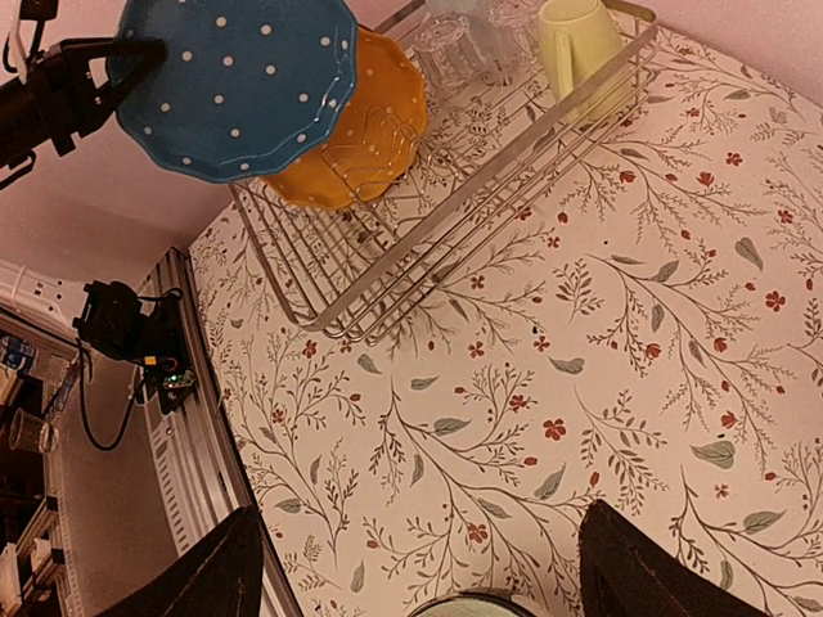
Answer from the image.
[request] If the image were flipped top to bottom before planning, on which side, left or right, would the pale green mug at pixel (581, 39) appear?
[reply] right
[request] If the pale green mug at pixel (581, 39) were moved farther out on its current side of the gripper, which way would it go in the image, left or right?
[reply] right
